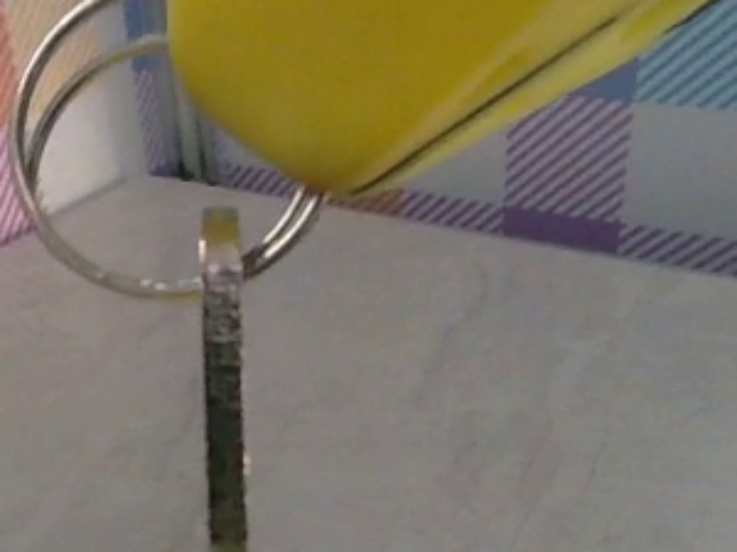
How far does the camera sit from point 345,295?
60.5cm

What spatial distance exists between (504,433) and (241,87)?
1.399ft

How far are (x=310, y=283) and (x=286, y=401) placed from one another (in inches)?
5.46

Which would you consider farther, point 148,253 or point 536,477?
point 148,253

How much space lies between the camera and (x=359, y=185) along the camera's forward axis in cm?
6.2

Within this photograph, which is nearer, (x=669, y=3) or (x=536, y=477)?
(x=669, y=3)

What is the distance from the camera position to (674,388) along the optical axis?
1.655 feet

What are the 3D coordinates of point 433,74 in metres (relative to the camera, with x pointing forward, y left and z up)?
(0.054, -0.003, 0.011)

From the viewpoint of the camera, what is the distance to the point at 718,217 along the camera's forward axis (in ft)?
2.274

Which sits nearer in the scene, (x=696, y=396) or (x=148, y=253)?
(x=696, y=396)

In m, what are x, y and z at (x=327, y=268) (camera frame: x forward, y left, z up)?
(0.643, 0.028, 0.004)

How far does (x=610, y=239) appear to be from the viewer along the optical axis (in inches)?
29.00

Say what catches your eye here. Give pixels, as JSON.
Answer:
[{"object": "key ring", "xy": [97, 141]}]

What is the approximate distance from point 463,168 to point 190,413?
1.185 feet

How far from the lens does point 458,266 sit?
2.102 feet

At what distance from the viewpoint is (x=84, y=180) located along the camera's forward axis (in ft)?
2.565

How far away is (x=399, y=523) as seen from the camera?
1.351 feet

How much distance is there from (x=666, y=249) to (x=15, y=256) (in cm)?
46.5
